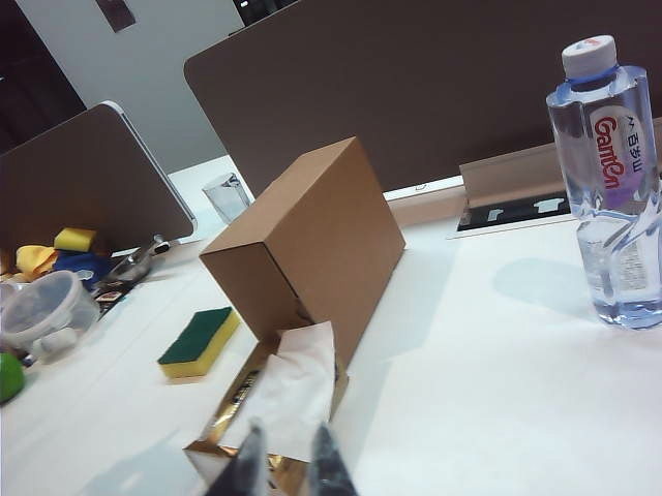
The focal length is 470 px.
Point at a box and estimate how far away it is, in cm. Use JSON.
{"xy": [306, 242], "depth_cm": 47.2}
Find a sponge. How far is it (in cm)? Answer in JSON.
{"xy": [200, 342], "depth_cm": 62.6}
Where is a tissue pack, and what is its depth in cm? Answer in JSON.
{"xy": [275, 408], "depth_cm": 40.9}
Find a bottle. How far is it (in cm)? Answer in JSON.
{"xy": [611, 176], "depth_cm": 32.8}
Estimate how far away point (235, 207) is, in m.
1.04
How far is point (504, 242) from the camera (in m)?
0.58
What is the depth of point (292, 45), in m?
0.70
